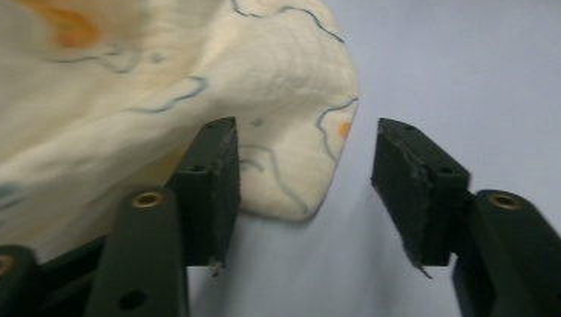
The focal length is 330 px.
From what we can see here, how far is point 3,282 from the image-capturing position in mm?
54

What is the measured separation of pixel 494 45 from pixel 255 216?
16.4 centimetres

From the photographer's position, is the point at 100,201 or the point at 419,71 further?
the point at 419,71

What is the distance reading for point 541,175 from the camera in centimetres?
14.4

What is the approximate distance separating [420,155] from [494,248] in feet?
0.09

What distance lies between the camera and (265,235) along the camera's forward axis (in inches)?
4.51

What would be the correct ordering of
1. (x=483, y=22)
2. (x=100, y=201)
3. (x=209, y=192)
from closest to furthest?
1. (x=209, y=192)
2. (x=100, y=201)
3. (x=483, y=22)

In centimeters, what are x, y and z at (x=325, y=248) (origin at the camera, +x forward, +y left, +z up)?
(11.7, -1.6, -3.2)

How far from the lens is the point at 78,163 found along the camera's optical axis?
85mm

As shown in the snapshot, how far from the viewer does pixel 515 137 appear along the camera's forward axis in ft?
0.50

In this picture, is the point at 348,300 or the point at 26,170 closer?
the point at 26,170

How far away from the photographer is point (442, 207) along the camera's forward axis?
0.236 feet

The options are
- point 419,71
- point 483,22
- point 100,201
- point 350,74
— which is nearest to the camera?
point 100,201

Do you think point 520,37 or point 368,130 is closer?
point 368,130

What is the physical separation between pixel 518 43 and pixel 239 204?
0.18 m

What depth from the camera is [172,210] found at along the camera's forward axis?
6.9 centimetres

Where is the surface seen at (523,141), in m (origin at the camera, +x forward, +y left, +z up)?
(0.151, -0.112, 0.008)

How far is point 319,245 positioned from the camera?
0.12 metres

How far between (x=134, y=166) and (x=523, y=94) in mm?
181

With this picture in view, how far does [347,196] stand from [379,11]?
115mm

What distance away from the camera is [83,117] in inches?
4.06

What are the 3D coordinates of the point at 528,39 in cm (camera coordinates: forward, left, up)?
(18.3, -14.0, 6.8)

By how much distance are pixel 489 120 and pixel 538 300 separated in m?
0.13
